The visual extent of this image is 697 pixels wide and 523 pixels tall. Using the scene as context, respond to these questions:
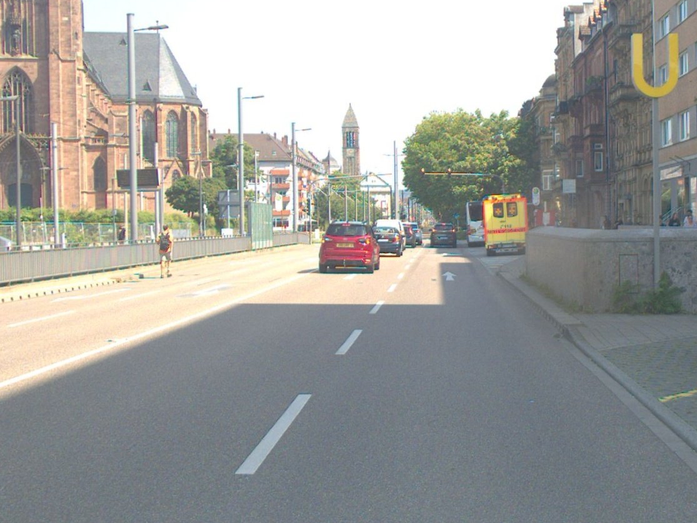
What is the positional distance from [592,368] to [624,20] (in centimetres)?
6495

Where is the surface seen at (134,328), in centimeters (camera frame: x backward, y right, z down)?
(-1591, -326, 97)

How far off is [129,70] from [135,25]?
1.63m

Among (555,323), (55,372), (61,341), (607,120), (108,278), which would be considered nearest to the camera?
(55,372)

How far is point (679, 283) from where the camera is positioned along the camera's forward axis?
54.2 ft

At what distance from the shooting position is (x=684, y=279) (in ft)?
54.2

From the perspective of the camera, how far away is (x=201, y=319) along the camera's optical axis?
17.0 meters

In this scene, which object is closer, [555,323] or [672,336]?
[672,336]

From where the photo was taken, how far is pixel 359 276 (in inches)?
1206

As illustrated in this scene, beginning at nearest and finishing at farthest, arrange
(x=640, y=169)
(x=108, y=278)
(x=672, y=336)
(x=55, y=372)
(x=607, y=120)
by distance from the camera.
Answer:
(x=55, y=372), (x=672, y=336), (x=108, y=278), (x=640, y=169), (x=607, y=120)

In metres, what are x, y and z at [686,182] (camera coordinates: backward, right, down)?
(-53.99, 18.59, -4.14)

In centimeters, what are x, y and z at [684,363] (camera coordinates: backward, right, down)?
(-1090, 370, 108)

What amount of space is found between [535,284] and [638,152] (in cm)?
4432

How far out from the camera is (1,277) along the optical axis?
1019 inches

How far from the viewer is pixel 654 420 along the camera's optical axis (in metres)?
7.90

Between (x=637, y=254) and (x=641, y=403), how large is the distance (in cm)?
846

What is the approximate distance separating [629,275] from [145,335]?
7812 millimetres

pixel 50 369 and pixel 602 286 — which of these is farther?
pixel 602 286

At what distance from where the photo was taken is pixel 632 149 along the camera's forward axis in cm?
6675

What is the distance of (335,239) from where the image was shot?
32.0 m

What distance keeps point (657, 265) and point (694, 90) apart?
38.0 metres

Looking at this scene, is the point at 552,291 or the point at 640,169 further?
the point at 640,169

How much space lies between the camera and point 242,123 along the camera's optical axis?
5733 cm
